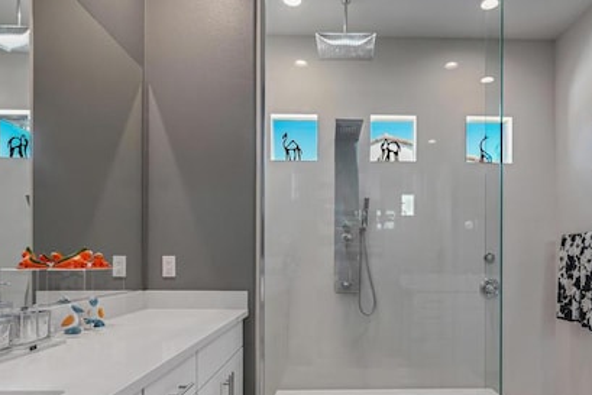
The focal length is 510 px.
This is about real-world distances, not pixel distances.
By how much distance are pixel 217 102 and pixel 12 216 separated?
129 centimetres

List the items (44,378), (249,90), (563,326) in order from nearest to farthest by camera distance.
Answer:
(44,378) < (249,90) < (563,326)

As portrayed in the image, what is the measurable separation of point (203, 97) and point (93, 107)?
25.0 inches

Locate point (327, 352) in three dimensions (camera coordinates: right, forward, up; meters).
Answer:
(0.19, 2.96, -0.91)

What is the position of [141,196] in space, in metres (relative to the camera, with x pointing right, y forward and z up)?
(-0.78, 2.71, 0.00)

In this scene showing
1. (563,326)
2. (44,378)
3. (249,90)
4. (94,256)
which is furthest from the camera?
(563,326)

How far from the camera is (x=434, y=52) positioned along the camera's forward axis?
9.99 feet

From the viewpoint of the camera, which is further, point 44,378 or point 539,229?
point 539,229

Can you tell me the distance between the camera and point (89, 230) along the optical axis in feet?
7.21

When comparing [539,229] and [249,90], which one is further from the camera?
[539,229]

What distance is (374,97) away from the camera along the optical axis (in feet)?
10.2

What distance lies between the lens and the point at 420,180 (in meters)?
3.01

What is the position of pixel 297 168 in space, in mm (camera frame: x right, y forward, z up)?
(15, 3036, 168)

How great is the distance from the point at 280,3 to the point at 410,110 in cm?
96

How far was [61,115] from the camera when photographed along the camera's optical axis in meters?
2.03

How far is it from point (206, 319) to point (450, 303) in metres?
1.47

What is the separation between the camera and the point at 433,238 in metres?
2.97

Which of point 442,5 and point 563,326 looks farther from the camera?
point 563,326

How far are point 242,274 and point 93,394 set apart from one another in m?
1.66

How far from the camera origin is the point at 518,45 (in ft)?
12.6

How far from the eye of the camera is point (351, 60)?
3103 mm

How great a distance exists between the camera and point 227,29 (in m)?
2.78

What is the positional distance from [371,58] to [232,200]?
1216mm
